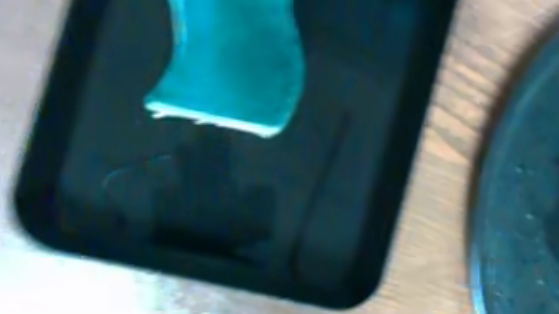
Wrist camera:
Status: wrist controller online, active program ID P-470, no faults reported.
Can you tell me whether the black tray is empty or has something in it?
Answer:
Has something in it
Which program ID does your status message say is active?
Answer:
The active program ID is P-470.
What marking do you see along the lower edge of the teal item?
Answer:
A pale, ragged line
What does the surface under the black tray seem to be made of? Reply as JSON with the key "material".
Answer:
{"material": "wood"}
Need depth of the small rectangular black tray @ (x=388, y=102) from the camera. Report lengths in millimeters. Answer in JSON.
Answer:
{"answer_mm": 329}
